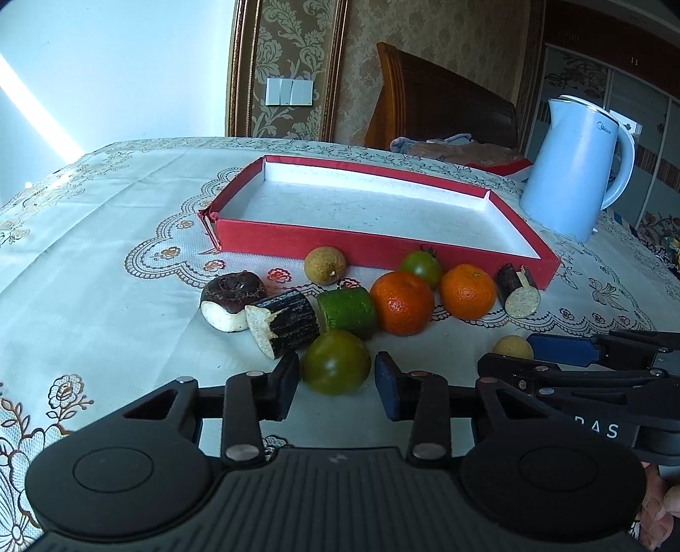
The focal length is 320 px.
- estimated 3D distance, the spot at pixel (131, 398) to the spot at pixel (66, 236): 23.8 centimeters
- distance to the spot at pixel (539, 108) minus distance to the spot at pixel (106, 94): 200.5 centimeters
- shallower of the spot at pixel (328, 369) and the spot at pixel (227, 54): The spot at pixel (328, 369)
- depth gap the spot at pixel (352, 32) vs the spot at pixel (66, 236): 68.0 centimeters
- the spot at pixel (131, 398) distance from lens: 13.1 centimeters
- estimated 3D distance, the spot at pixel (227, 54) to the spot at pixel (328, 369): 91.5 centimeters
